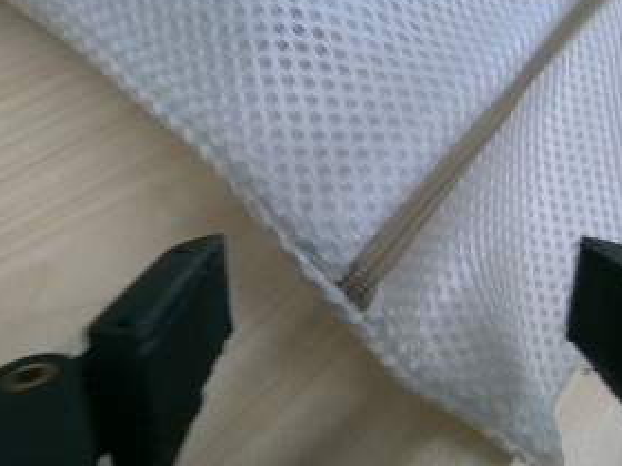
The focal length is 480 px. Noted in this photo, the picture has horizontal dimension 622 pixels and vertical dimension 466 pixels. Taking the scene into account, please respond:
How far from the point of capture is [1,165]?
5.84 inches

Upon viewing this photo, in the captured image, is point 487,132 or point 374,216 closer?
point 374,216

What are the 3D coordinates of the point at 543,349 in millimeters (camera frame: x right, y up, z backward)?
(56, -28, -112)

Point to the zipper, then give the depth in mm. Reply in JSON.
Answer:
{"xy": [365, 285], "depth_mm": 107}

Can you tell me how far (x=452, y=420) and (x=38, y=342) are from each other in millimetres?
104

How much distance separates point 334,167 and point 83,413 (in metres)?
0.07

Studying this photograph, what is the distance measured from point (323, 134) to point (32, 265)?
3.39 inches

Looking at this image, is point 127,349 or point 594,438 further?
point 594,438

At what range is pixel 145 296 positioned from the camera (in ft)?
0.24

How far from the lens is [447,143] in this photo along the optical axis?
122mm

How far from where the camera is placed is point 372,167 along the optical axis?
0.11 m

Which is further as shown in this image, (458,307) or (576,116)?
(576,116)

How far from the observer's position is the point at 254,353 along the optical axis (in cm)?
12.6

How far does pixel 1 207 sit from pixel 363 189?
0.339ft

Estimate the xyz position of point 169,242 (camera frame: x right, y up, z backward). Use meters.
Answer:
(-0.039, -0.003, -0.140)

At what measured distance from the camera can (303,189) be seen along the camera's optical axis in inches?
4.23

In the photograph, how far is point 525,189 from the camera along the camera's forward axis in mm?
131

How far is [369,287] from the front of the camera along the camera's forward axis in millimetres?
106
